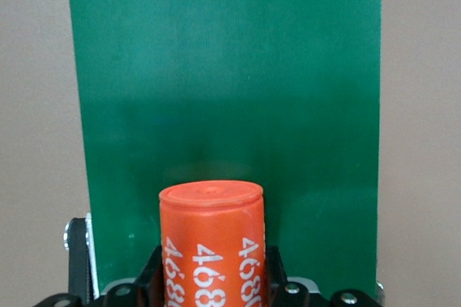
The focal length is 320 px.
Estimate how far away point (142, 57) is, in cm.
14.7
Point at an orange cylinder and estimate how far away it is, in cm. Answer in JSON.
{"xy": [211, 219], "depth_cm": 12.1}
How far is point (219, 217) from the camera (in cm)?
12.2
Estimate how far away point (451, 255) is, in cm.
25.7
